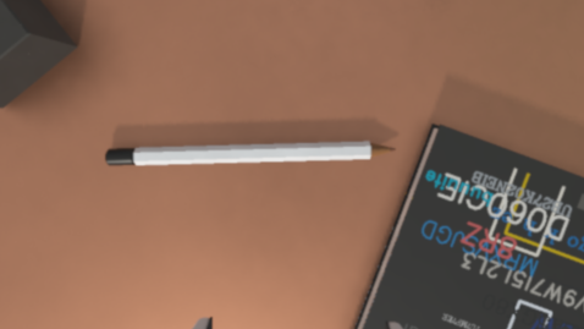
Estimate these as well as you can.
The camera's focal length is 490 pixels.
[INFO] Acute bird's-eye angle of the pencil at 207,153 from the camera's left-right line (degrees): 2
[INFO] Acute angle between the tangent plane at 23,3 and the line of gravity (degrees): 0
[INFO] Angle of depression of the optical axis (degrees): 83
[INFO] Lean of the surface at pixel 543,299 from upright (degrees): 90
